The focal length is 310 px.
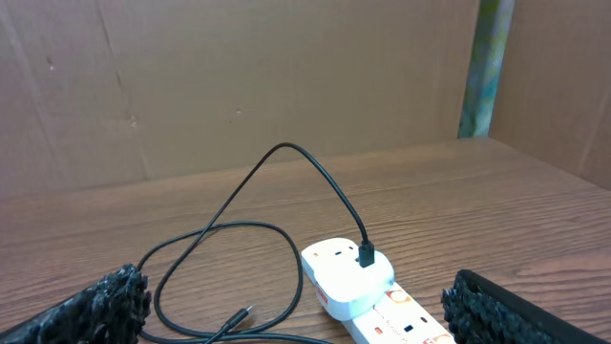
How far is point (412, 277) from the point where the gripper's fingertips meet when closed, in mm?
279

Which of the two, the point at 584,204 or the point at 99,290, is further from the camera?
the point at 584,204

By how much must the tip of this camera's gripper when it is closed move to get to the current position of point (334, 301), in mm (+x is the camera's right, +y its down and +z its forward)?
(27, 74, 164)

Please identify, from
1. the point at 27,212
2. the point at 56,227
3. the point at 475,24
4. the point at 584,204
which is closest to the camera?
the point at 584,204

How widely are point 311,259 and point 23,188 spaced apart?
1.929 feet

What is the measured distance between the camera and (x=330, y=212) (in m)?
0.460

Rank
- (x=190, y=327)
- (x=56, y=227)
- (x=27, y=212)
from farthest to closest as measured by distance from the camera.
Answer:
(x=27, y=212)
(x=56, y=227)
(x=190, y=327)

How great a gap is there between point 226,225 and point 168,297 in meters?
0.134

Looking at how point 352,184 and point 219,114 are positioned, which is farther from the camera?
point 219,114

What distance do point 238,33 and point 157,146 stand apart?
0.847 feet

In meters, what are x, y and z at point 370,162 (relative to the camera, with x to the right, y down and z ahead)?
(0.134, -0.015, 0.610)

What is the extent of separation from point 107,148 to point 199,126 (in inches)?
6.81

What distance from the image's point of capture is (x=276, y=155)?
639mm

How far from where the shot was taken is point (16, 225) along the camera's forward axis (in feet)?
1.589

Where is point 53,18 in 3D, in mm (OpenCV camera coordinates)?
(-393, -240, 484)

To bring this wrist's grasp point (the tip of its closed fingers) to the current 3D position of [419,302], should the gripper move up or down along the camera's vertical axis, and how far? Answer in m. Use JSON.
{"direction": "down", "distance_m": 0.095}

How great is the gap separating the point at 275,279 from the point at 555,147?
0.543m

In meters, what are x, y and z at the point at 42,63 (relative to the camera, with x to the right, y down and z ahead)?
(-0.428, -0.176, 0.504)

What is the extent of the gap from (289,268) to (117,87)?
44.0 cm

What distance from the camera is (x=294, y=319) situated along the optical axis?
11.57 inches

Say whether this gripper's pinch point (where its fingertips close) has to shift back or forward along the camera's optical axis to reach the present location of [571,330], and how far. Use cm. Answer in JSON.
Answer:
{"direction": "back", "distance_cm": 3.5}

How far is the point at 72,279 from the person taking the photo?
1.199 ft

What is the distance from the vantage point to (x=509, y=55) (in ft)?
2.014

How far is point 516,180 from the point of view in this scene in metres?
0.511

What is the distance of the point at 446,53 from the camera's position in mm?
614

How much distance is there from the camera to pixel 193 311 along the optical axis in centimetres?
31.0

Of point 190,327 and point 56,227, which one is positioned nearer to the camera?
point 190,327
